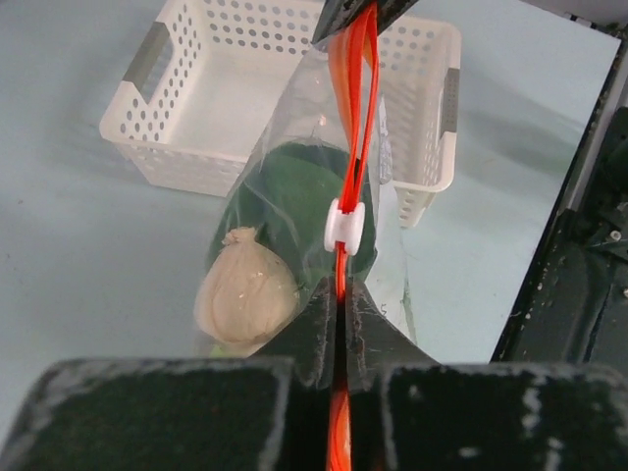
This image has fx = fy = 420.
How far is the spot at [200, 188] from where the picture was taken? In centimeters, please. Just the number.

42.1

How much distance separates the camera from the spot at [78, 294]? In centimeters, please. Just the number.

38.7

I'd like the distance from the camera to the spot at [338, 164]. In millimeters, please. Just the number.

155

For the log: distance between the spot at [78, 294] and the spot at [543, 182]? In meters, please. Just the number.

0.467

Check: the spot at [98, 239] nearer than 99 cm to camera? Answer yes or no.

Yes

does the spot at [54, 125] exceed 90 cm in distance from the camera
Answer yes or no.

No

